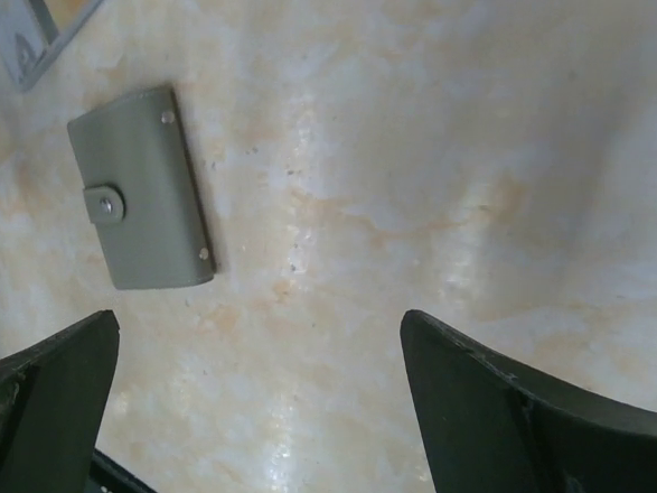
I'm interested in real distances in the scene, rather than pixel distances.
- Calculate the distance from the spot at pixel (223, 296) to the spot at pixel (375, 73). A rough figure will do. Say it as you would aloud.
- One hundred forty-four millimetres
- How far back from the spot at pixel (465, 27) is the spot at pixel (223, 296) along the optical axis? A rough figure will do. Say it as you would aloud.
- Ninety-one millimetres
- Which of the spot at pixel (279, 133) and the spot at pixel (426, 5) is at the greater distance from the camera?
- The spot at pixel (279, 133)
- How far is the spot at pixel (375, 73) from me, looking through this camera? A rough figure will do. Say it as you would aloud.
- One hundred ninety-seven millimetres
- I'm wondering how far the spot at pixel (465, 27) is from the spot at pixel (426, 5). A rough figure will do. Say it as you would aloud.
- Seventeen millimetres
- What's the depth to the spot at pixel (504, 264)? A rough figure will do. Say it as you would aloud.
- One hundred ninety-five millimetres
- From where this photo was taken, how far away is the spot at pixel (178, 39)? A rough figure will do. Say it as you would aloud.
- Two hundred thirty-seven millimetres
